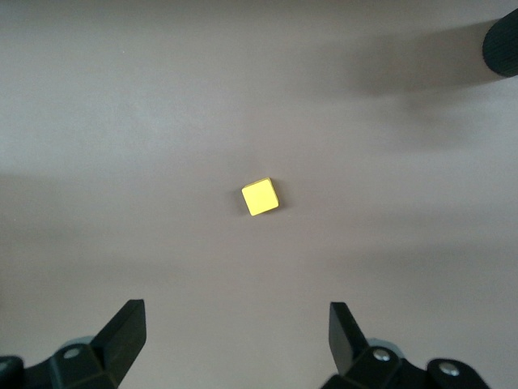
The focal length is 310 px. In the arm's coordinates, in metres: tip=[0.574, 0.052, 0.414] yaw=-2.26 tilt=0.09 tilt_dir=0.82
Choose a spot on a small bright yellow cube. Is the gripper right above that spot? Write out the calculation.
Small bright yellow cube: pixel (260, 194)
Spot straight below the gripper: (271, 207)
Error right in the image ≈ -0.020 m
Error up in the image ≈ 0.021 m
Image right, in the arm's axes = (cos(yaw), sin(yaw)) = (cos(-2.26), sin(-2.26)) = (-0.636, -0.772)
Image up, in the arm's axes = (-sin(yaw), cos(yaw)) = (0.772, -0.636)
Move = error right × image right + error up × image up = -0.020 × (-0.636, -0.772) + 0.021 × (0.772, -0.636) = (0.029, 0.002) m
Target = tip + move = (0.574, 0.052) + (0.029, 0.002) = (0.603, 0.054) m
Length of the move = √(0.029² + 0.002²) = 0.029 m
Lined up (within 0.02 m)? 0.029 ≥ 0.02, so no
